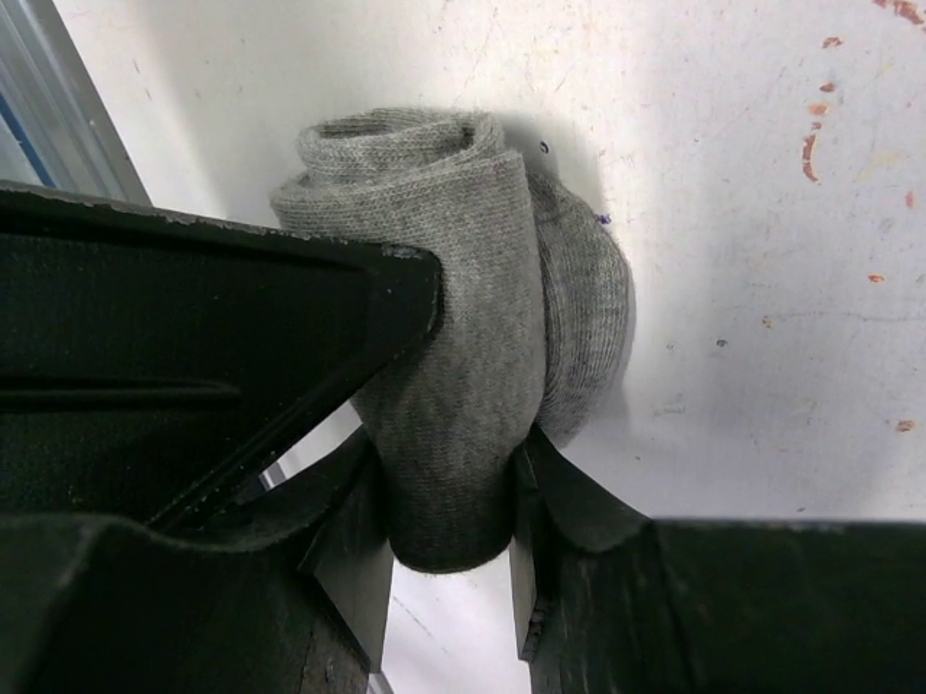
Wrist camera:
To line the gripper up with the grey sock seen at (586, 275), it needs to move 3 cm right.
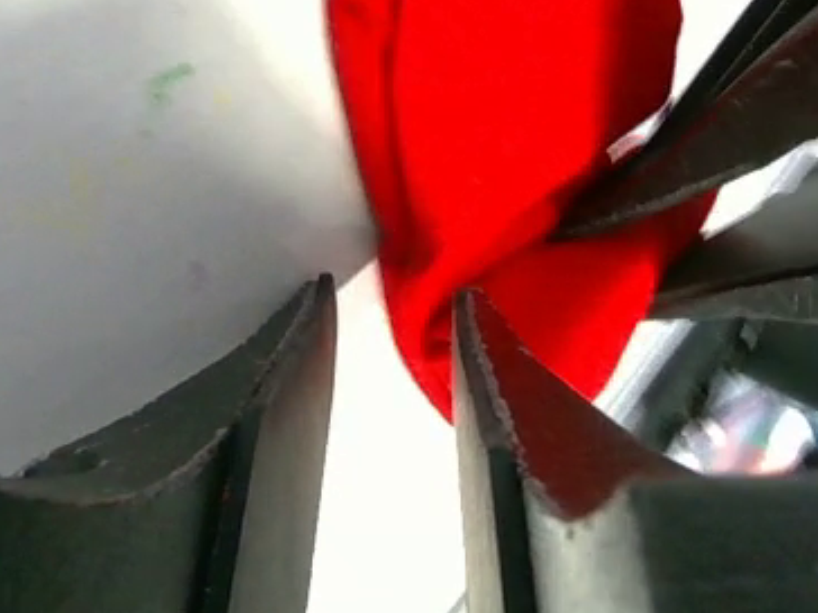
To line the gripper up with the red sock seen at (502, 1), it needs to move 2 cm right.
